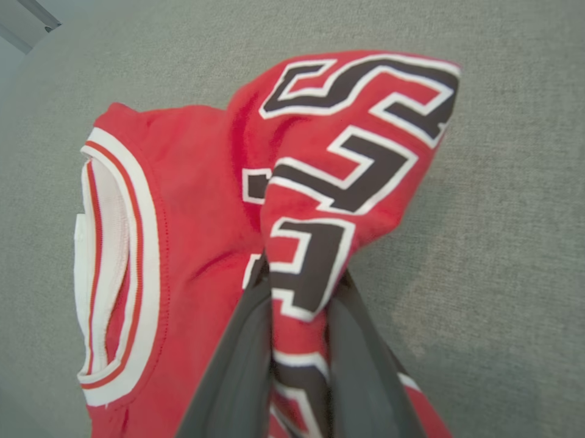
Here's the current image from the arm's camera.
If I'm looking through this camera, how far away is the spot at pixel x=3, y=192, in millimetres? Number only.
276

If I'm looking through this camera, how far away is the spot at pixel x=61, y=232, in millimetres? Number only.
223

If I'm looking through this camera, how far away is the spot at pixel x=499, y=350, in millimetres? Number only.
113

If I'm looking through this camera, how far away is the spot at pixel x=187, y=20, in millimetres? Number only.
252

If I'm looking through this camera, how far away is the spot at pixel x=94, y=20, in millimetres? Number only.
321

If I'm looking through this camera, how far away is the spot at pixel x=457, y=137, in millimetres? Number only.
141

